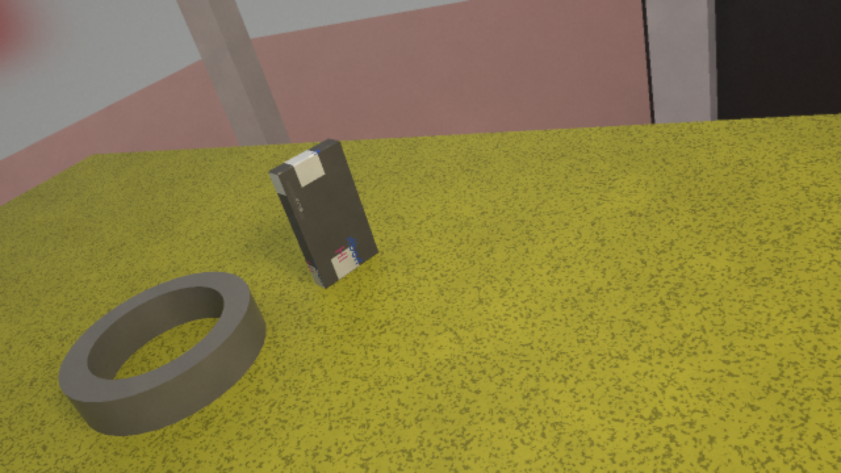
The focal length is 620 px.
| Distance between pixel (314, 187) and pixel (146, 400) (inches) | 5.5 |
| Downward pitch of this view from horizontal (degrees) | 29 |
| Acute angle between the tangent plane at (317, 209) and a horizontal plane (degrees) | 90 |
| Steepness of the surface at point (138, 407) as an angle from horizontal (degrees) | 90 |
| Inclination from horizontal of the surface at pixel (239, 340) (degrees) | 90 |
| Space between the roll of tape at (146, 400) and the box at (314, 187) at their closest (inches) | 1.5 |
